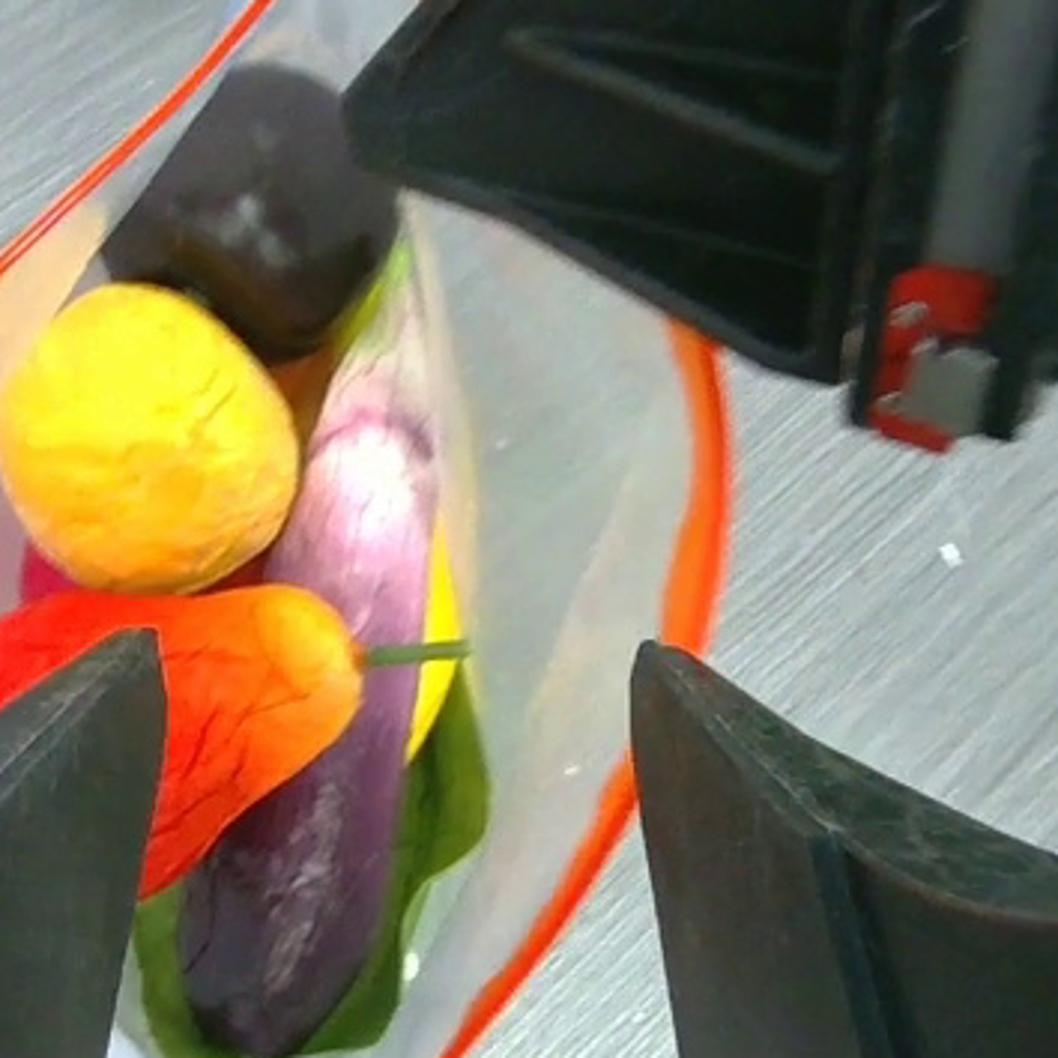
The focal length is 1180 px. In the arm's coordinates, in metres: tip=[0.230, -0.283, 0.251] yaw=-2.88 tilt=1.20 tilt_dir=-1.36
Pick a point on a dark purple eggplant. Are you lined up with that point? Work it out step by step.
Dark purple eggplant: pixel (261, 216)
Going straight down, the gripper lands at: (353, 735)
Offset right in the picture ~ -0.021 m
Offset up in the picture ~ 0.102 m
Picture right, in the arm's axes = (cos(yaw), sin(yaw)) = (cos(-2.88), sin(-2.88)) = (-0.966, -0.259)
Picture up, in the arm's axes = (-sin(yaw), cos(yaw)) = (0.259, -0.966)
Move = offset right * picture right + offset up * picture up = -0.021 * (-0.966, -0.259) + 0.102 * (0.259, -0.966) = (0.047, -0.093) m
New position = tip + move = (0.230, -0.283) + (0.047, -0.093) = (0.277, -0.376) m
Length of the move = sqrt(0.047**2 + (-0.093)**2) = 0.104 m
Lined up (within 0.02 m)? 0.104 >= 0.02, so no
